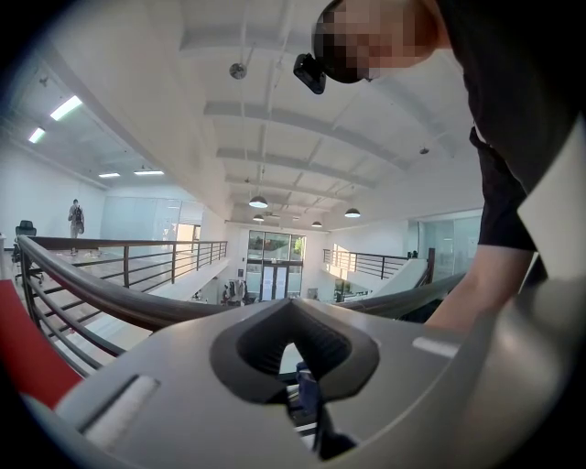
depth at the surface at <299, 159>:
3.825 m
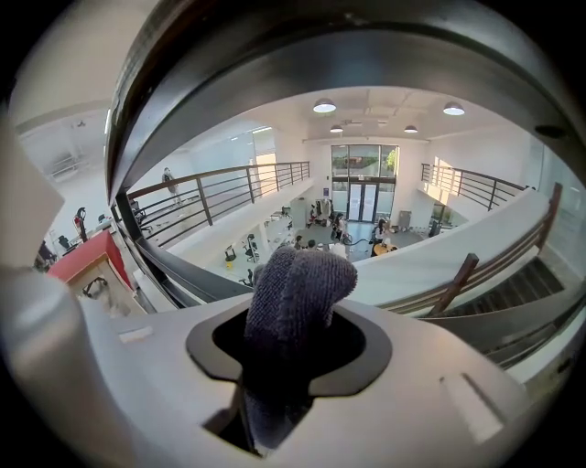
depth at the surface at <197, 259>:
1.675 m
